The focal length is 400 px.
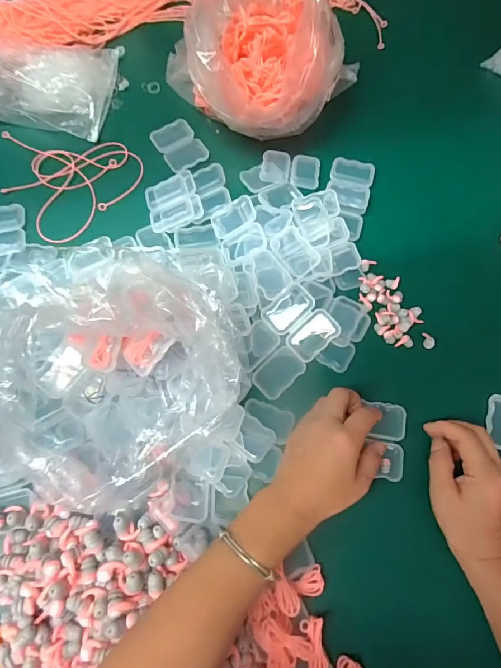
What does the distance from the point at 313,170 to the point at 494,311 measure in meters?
0.286

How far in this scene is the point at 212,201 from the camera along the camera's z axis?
509 mm

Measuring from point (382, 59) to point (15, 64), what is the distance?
1.686 feet

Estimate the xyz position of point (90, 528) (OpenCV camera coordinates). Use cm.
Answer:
(-13.9, 16.9, 35.0)

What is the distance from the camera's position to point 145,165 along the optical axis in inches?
21.21

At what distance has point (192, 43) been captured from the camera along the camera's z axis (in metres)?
0.485

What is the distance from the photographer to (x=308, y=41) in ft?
1.652

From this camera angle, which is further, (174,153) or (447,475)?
(174,153)

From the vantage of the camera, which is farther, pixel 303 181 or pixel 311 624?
pixel 303 181

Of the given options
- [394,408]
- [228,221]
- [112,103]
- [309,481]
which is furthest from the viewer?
[112,103]

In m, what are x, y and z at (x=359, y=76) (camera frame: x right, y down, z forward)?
(0.163, -0.382, 0.599)

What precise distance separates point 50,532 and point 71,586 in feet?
0.182

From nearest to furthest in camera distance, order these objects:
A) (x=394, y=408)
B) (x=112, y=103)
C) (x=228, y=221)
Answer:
(x=394, y=408)
(x=228, y=221)
(x=112, y=103)

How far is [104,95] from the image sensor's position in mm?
567

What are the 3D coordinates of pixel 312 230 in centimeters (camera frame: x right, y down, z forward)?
(7.3, -12.2, 47.4)

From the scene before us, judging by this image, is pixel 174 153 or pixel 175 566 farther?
pixel 174 153

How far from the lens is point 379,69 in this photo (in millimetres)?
590

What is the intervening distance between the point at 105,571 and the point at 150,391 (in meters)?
0.156

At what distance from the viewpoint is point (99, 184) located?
53.0 cm

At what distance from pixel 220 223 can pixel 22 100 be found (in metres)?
0.335

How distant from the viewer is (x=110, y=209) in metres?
0.521

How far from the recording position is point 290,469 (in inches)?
14.10

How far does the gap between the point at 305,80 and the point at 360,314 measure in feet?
0.988
